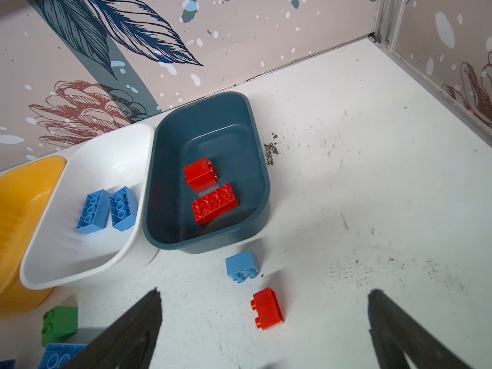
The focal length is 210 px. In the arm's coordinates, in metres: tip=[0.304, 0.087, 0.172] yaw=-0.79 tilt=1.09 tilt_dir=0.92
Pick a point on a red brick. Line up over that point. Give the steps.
Red brick: at (267, 310)
Where the gripper would land: (300, 320)
Offset right in the picture ≈ -0.028 m
Offset up in the picture ≈ 0.007 m
Picture right, in the arm's axes = (cos(yaw), sin(yaw)) = (cos(-0.79), sin(-0.79)) = (0.704, -0.710)
Picture up, in the arm's axes = (-sin(yaw), cos(yaw)) = (0.710, 0.704)
Move = offset right × picture right + offset up × picture up = -0.028 × (0.704, -0.710) + 0.007 × (0.710, 0.704) = (-0.015, 0.025) m
New position = tip + move = (0.304, 0.087) + (-0.015, 0.025) = (0.289, 0.112) m
Length of the move = √((-0.015)² + 0.025²) = 0.029 m
Lined up before moving (within 0.02 m)? 0.029 ≥ 0.02, so no
